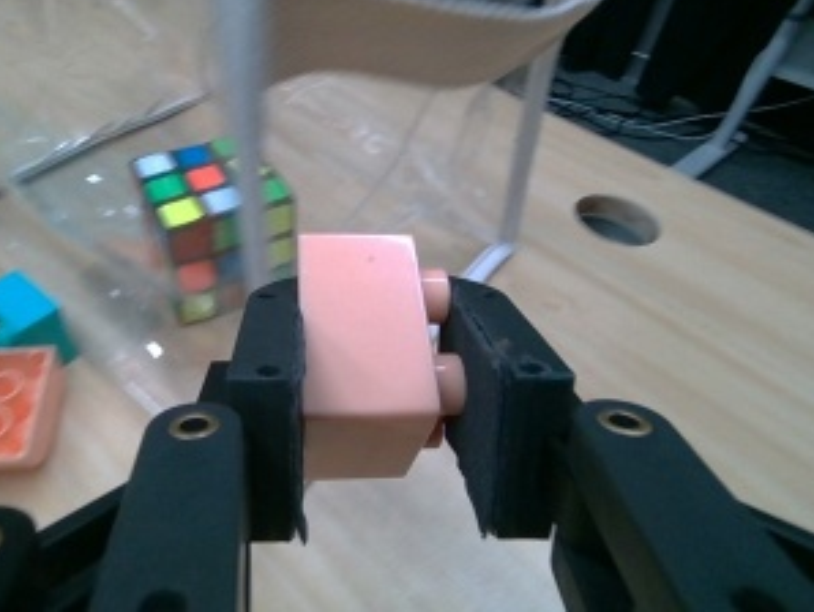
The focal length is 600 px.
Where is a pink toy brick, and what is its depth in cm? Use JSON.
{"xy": [381, 389], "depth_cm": 8.8}
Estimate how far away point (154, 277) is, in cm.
29.3
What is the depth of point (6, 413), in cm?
20.9
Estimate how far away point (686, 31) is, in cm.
169.5
